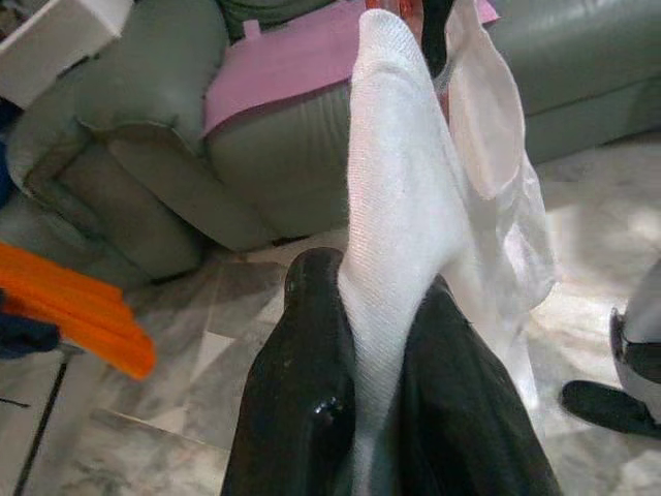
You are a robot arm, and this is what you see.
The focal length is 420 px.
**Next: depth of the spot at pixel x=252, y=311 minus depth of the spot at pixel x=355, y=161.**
Taking the spot at pixel x=355, y=161 as the reference, the spot at pixel x=252, y=311 is farther away by 95.2 centimeters.

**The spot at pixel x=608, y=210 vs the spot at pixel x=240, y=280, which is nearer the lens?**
Between the spot at pixel x=608, y=210 and the spot at pixel x=240, y=280, the one closer to the camera is the spot at pixel x=608, y=210.

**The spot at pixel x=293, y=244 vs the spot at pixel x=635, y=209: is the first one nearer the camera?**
no

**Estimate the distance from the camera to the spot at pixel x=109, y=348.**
The range from the camera to the spot at pixel x=109, y=348 is 72.1 centimeters.

